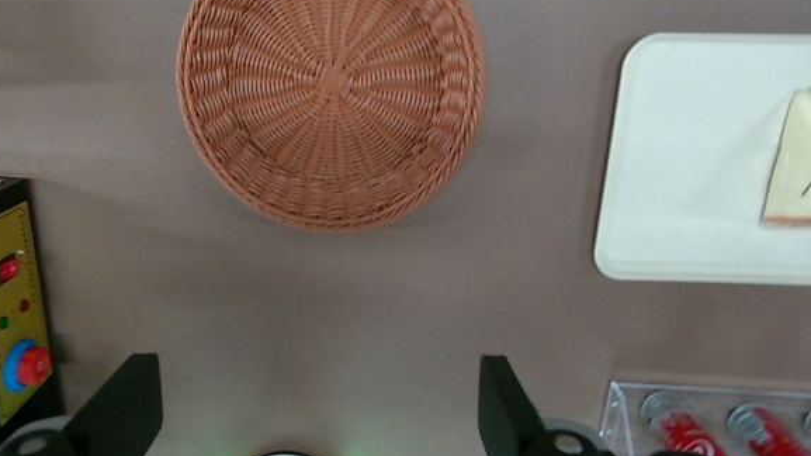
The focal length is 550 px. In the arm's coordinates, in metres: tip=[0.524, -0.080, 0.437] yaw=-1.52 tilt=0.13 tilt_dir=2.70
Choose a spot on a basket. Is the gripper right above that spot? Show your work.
Basket: pixel (331, 75)
Going straight down, the gripper lands at: (375, 126)
Error right in the image ≈ -0.046 m
Error up in the image ≈ 0.053 m
Image right, in the arm's axes = (cos(yaw), sin(yaw)) = (cos(-1.52), sin(-1.52)) = (0.051, -0.999)
Image up, in the arm's axes = (-sin(yaw), cos(yaw)) = (0.999, 0.051)
Move = error right * image right + error up * image up = -0.046 * (0.051, -0.999) + 0.053 * (0.999, 0.051) = (0.051, 0.049) m
New position = tip + move = (0.524, -0.080) + (0.051, 0.049) = (0.575, -0.031) m
Length of the move = sqrt(0.051^2 + 0.049^2) = 0.071 m
Lined up (within 0.02 m)? 0.071 >= 0.02, so no
